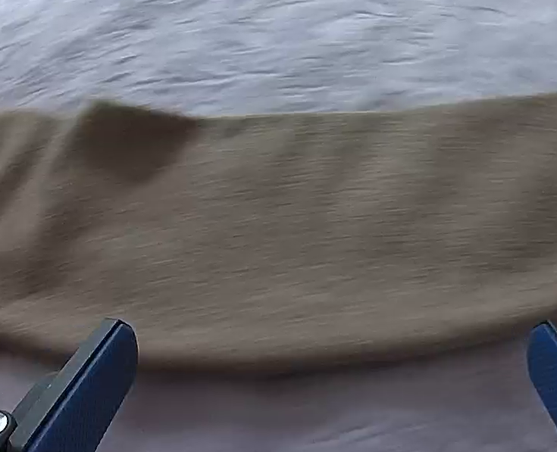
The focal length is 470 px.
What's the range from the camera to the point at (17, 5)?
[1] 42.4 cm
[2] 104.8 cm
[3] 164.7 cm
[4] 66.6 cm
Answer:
[1]
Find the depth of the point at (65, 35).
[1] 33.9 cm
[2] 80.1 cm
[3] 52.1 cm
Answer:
[1]
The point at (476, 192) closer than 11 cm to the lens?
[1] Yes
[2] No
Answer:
[2]
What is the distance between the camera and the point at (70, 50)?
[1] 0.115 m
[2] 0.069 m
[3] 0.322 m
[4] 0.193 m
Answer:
[3]
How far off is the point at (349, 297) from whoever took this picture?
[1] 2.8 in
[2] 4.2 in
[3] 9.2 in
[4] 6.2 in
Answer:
[4]
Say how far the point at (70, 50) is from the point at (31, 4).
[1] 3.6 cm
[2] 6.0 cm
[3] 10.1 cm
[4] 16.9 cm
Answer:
[4]
